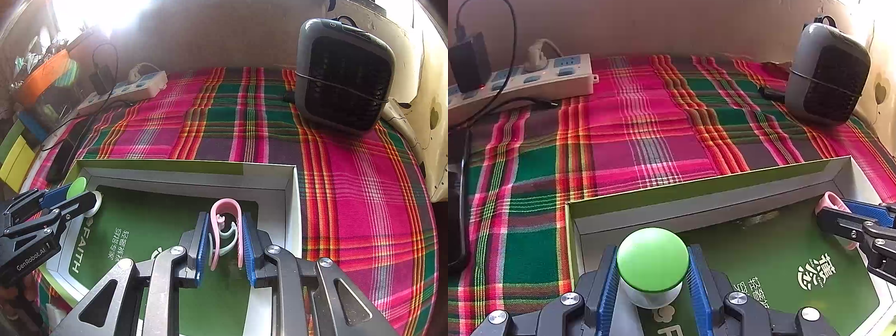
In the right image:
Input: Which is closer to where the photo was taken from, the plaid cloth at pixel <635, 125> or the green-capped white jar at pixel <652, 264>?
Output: the green-capped white jar
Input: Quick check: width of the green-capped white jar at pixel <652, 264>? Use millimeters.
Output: approximately 33 mm
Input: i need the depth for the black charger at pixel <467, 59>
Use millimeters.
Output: approximately 192 mm
